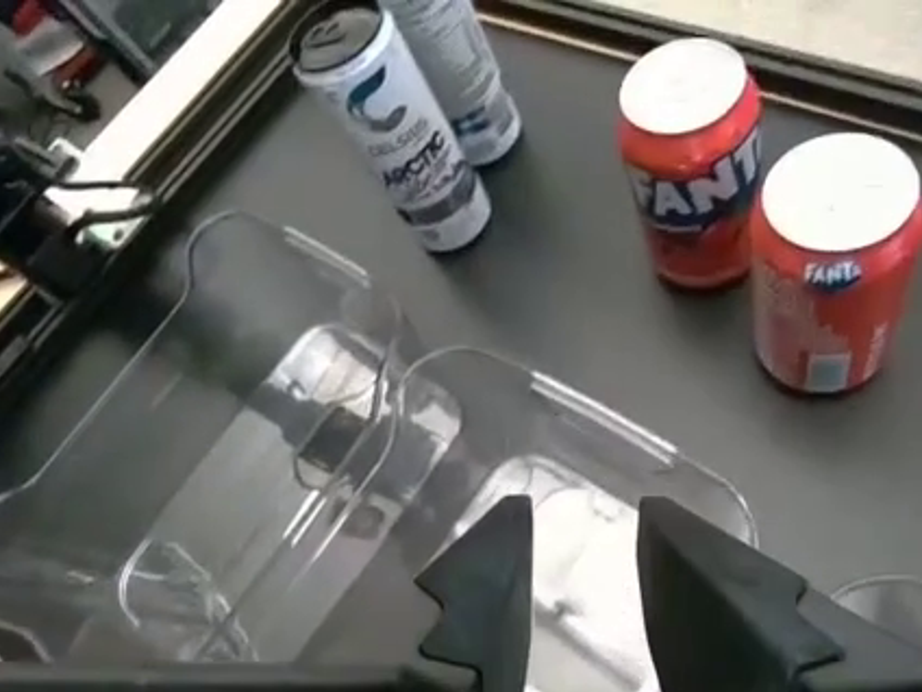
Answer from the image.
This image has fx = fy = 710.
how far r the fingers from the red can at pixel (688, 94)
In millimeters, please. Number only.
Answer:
255
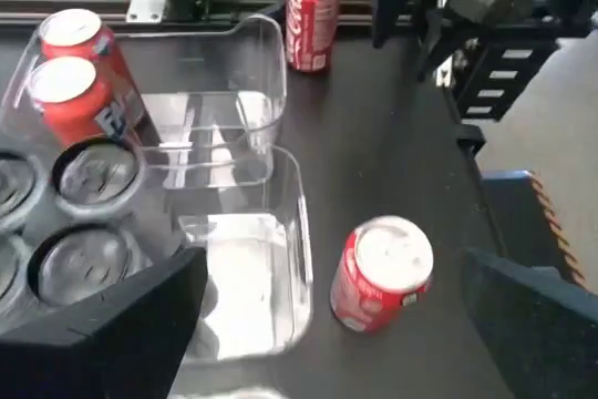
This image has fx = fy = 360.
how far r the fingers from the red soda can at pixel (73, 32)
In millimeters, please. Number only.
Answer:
374
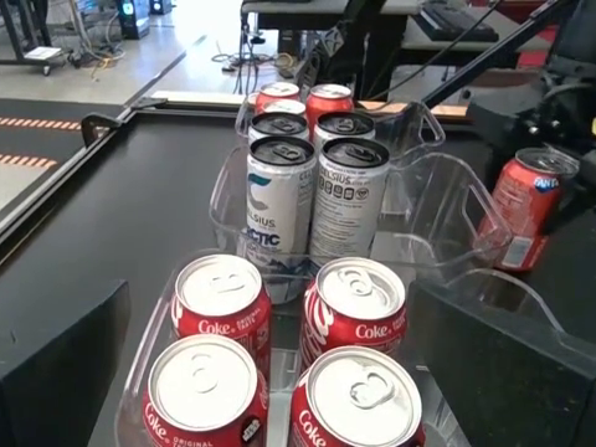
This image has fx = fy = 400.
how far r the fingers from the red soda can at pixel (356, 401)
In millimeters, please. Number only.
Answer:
110
